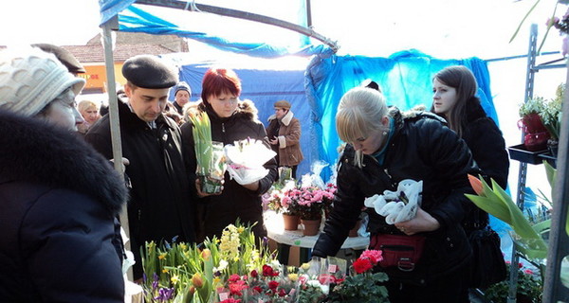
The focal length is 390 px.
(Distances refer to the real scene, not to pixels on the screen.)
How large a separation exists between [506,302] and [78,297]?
9.52 feet

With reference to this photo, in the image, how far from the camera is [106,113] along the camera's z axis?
2277 millimetres

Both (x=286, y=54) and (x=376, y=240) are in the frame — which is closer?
(x=376, y=240)

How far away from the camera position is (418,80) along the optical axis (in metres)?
5.23

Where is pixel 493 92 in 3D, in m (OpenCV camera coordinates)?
(3.01, -0.85, 5.68)

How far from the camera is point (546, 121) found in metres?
2.21

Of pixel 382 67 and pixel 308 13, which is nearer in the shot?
pixel 308 13

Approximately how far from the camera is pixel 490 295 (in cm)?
291

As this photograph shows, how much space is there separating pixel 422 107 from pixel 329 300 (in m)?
1.20

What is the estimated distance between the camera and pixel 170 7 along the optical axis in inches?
106

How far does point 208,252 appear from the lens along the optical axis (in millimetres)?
1654

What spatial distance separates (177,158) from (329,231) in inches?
37.3

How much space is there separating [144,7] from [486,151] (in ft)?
9.01

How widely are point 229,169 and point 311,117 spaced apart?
277 cm

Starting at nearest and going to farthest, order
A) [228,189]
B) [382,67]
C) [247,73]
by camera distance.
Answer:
[228,189]
[382,67]
[247,73]

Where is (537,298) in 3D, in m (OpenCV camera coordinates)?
(1.77, 1.03, 2.76)

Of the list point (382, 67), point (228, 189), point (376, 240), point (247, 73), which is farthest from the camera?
point (247, 73)

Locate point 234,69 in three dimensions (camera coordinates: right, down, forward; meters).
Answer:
(-0.91, -1.51, 7.23)

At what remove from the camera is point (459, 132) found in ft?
8.45

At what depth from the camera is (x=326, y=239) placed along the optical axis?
1.99 meters

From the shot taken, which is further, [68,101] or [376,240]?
[376,240]

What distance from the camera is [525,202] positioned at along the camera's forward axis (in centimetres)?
326

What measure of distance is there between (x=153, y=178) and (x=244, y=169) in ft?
1.77
